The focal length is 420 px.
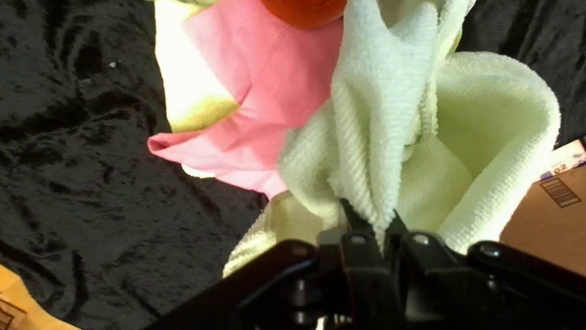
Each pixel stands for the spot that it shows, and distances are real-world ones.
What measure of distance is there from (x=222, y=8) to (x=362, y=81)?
165 mm

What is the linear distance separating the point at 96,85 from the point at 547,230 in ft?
2.680

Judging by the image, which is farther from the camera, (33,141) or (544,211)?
(544,211)

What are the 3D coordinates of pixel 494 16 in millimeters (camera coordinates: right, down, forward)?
(164, -121, 340)

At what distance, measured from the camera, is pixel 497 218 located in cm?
16.2

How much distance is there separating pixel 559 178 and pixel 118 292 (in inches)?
33.50

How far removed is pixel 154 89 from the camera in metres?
0.358

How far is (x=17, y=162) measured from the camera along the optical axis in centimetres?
39.3

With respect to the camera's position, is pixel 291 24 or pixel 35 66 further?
pixel 35 66

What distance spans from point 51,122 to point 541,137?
377mm

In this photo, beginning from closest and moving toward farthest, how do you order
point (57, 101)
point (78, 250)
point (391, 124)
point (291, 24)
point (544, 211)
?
point (391, 124) → point (291, 24) → point (57, 101) → point (78, 250) → point (544, 211)

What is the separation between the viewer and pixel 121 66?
1.135 feet

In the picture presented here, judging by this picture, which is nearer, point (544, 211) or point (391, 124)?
point (391, 124)

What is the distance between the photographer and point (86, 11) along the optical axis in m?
0.320

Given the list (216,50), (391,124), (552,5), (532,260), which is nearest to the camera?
(532,260)

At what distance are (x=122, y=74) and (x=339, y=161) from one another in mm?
254

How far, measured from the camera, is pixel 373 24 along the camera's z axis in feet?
0.535

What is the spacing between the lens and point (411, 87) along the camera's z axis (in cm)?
15.9

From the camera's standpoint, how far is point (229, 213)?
44.4 cm

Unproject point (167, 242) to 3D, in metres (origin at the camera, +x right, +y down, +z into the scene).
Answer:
(-0.140, 0.086, 0.463)

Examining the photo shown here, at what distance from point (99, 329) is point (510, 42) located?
1.879 ft

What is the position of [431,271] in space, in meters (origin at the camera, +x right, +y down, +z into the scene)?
(0.036, 0.028, 0.107)

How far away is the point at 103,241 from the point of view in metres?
0.457
